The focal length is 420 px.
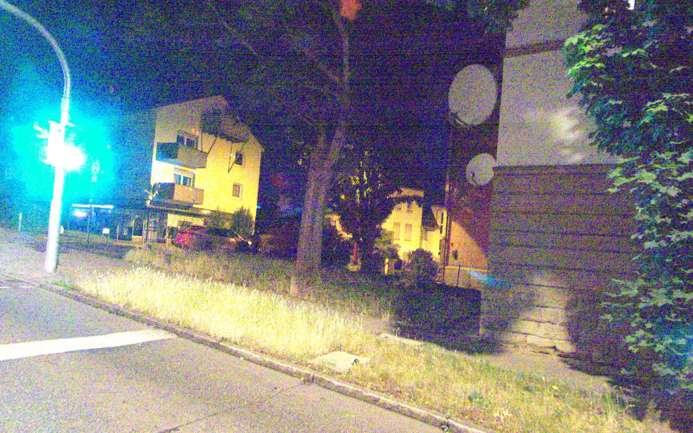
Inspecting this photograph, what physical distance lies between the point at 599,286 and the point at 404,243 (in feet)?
117

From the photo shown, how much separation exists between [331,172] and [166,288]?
225 inches

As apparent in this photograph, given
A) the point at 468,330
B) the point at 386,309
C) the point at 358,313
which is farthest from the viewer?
the point at 386,309

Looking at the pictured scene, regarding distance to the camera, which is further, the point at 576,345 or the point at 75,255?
the point at 75,255

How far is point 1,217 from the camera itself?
23667 millimetres

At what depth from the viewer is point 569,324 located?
6.57 metres

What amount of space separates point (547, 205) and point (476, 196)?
1432cm

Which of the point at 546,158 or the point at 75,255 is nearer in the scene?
the point at 546,158

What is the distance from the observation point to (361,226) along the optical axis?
72.0 ft

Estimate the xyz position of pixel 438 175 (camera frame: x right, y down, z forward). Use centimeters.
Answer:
(1085, -459, 5035)

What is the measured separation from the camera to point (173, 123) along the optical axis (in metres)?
30.6

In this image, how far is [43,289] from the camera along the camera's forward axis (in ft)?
25.0

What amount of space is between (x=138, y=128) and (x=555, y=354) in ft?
102

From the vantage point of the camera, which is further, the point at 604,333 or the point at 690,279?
the point at 604,333

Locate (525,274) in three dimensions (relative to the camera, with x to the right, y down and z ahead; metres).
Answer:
(2.97, 0.92, 7.02)

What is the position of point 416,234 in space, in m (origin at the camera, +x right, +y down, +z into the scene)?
(7.07, 1.77, 42.59)

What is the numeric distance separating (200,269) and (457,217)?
14.3m

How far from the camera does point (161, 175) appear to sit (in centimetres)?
2979

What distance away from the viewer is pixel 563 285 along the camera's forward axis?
6.72 metres

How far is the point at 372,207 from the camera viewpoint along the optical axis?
77.3 ft

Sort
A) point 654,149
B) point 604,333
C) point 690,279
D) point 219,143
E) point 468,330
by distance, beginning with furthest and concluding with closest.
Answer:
point 219,143 > point 468,330 > point 604,333 > point 654,149 > point 690,279

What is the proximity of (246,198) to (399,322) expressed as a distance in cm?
3089

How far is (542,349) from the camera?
6723 millimetres
